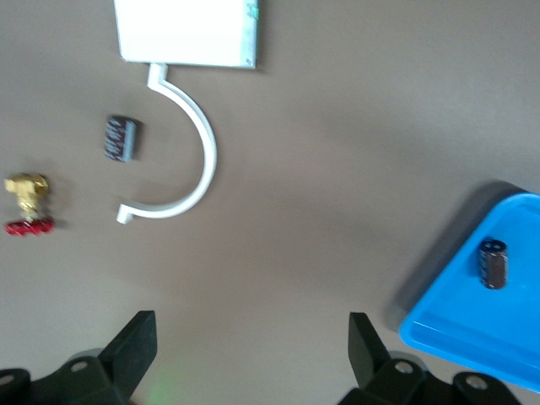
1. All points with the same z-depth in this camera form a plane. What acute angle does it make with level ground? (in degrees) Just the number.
24
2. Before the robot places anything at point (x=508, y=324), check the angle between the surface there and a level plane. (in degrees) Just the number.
1
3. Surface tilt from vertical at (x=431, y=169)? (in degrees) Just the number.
90
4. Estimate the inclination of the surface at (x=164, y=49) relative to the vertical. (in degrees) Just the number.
89
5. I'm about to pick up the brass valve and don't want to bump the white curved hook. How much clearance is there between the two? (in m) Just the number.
0.098
